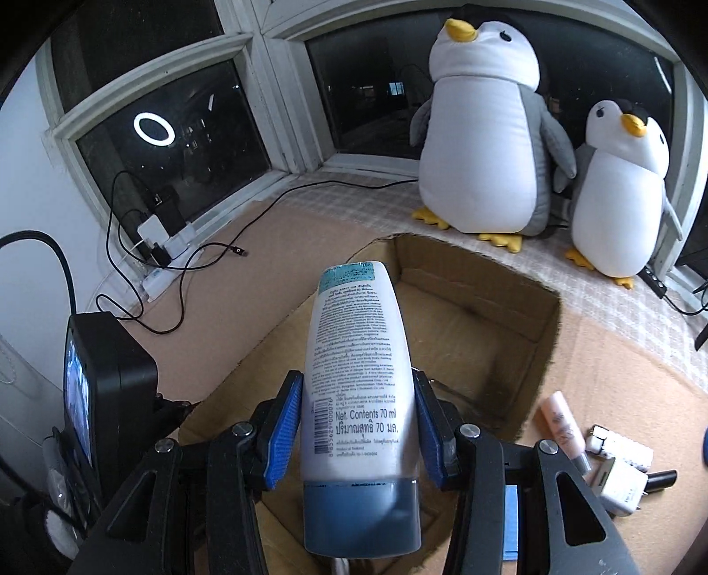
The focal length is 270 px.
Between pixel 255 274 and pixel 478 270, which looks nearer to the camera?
pixel 478 270

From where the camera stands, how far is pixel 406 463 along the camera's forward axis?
0.080 metres

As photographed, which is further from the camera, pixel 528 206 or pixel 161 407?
pixel 528 206

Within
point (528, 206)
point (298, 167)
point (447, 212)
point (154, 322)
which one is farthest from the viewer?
point (298, 167)

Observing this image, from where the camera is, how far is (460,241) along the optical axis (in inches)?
12.36

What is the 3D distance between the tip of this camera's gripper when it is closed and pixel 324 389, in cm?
3.6

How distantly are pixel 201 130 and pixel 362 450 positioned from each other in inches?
23.77

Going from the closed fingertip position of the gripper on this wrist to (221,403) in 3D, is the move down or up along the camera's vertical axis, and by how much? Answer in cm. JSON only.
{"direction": "down", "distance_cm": 3.4}

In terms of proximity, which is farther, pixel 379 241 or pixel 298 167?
pixel 298 167

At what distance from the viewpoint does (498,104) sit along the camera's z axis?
0.616 feet

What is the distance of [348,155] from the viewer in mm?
531

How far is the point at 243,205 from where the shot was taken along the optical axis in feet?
1.687

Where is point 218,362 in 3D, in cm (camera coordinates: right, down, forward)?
(-14.9, 6.0, 26.7)

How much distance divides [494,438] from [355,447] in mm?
44

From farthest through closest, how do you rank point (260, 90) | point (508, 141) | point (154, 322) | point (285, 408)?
point (260, 90) > point (154, 322) > point (508, 141) > point (285, 408)

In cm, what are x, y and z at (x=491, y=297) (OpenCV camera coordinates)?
(11.6, -0.8, 21.3)

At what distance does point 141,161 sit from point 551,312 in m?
0.620

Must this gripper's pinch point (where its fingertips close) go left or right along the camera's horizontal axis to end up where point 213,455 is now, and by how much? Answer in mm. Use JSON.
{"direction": "left", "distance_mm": 41}

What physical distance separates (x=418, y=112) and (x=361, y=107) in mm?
201

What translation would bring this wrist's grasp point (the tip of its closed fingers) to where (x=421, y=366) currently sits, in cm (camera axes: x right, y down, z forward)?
(5.2, 1.1, 8.4)

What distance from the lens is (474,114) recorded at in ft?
0.686

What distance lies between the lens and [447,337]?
0.736 ft

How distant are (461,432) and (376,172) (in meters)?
0.508

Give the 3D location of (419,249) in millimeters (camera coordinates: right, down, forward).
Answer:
(58, -53, 240)

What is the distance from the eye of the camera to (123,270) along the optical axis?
0.348 m

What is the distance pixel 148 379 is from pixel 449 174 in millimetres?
320

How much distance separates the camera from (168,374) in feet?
0.886
